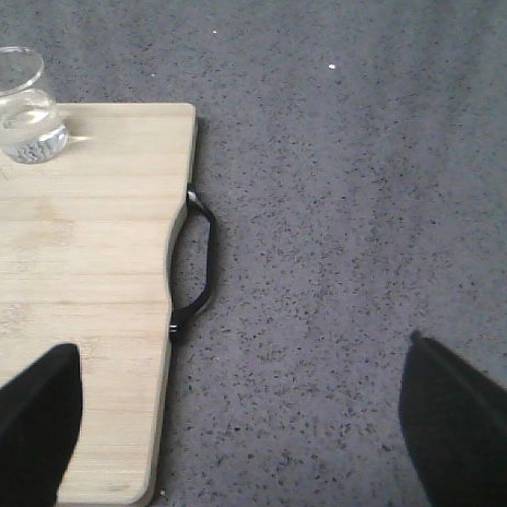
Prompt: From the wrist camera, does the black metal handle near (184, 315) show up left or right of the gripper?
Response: Left

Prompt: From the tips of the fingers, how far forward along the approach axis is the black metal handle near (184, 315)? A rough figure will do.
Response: 16 centimeters

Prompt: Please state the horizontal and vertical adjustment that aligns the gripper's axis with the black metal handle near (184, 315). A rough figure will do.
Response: 3 centimeters left, then 8 centimeters down

